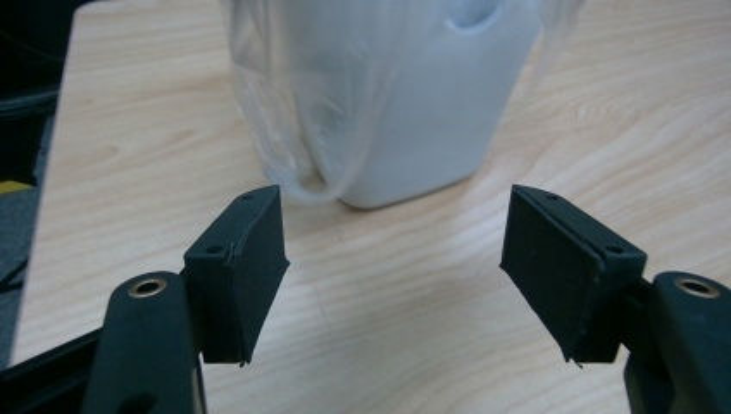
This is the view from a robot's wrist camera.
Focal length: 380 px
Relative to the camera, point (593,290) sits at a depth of 7 cm.
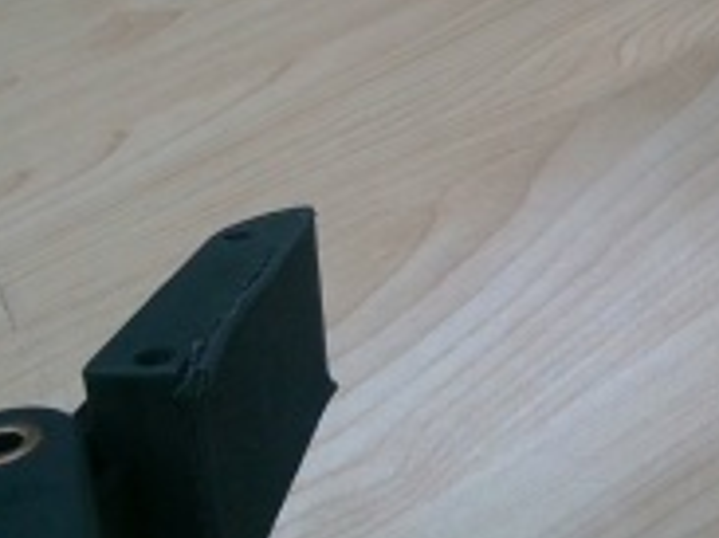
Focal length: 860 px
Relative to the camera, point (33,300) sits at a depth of 27 cm.
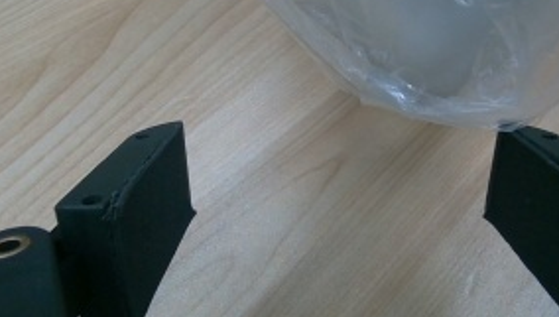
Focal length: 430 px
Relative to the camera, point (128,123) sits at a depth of 17 cm.
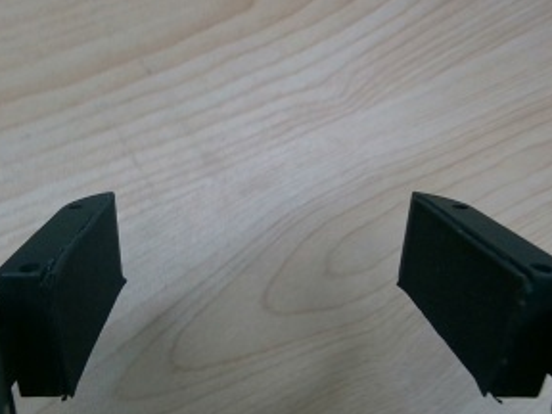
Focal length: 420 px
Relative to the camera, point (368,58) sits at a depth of 17 cm.
